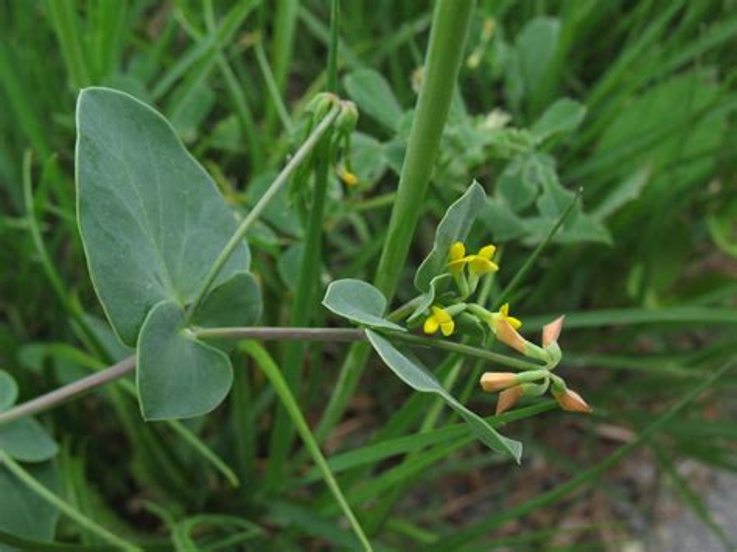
How far away does the pointed leaflet located at (x=145, y=210) sit from the point where this was shot in inches? 7.8 inches
Tell me the width of the pointed leaflet located at (x=145, y=210) in the real world. (Unit: inches) 0.7 inches
Quick one: depth of the rounded leaf located at (x=178, y=369) in inches? 7.6 inches
Edge to edge, how wide is the rounded leaf located at (x=178, y=369) in inches? 0.5 inches
